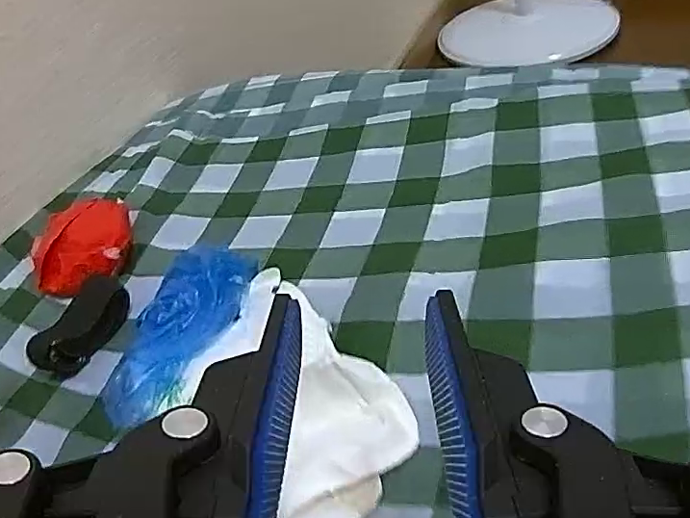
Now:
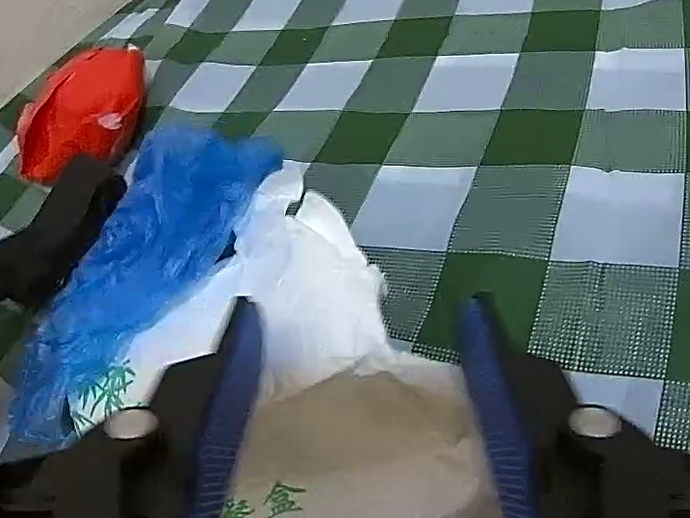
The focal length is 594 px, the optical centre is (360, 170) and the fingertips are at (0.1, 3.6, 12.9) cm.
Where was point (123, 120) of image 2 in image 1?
[120, 253]
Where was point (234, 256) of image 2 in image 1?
[240, 319]
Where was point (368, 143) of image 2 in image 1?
[291, 268]
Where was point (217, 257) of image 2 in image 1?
[231, 319]
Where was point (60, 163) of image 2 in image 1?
[74, 280]
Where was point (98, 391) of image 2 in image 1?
[169, 393]
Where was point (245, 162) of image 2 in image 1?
[242, 264]
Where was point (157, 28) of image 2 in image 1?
[131, 186]
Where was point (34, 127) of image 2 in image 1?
[48, 254]
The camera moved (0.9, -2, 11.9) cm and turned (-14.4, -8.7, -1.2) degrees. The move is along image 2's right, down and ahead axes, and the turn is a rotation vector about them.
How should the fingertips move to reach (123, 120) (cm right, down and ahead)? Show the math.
In image 1: (120, 253)
Lens distortion: too large to triangulate
Depth ≈ 24.2 cm
Right of the camera ≈ -10.3 cm
Down from the camera ≈ -2.2 cm
Offset = (right, down, depth) − fingertips = (-10.3, -2.2, 24.2) − (0.1, 3.6, 12.9) = (-10.4, -5.8, 11.3) cm
Would the fingertips close on that exact spot? no
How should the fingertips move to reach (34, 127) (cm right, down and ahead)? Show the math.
In image 1: (48, 254)
Lens distortion: large, but it mostly cancels out here
Without the rotation = (48, 254) rotated by (14.4, 8.7, 1.2) degrees = (156, 98)
Shift in x = 156 − 34 = 122 px
Pixels from centre = 156 − 360 = -204 px
Depth = (focal length × move right − pixels from centre × move ahead) ÷ shift = (594 × 0.9 − (-204) × 11.9) ÷ 122 = (534.6 − (-2427.6)) ÷ 122 = 2962.2 ÷ 122 = 24.3 cm
Right of the camera ≈ -15.0 cm
Down from the camera ≈ -2.0 cm
Offset = (right, down, depth) − fingertips = (-15.0, -2.0, 24.3) − (0.1, 3.6, 12.9) = (-15.1, -5.6, 11.4) cm
Would the fingertips close on that exact spot? no
